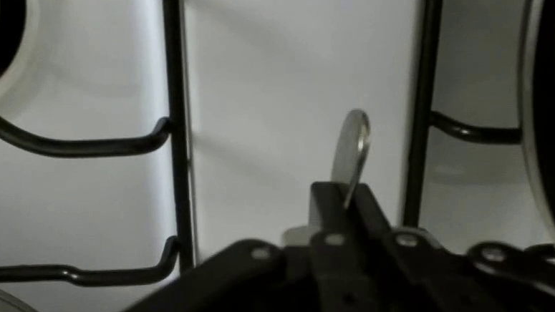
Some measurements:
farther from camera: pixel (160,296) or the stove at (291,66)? the stove at (291,66)
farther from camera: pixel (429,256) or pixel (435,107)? pixel (435,107)
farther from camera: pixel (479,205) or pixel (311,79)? pixel (479,205)
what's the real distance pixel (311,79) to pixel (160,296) around 137 mm
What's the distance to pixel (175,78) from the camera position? around 214 mm
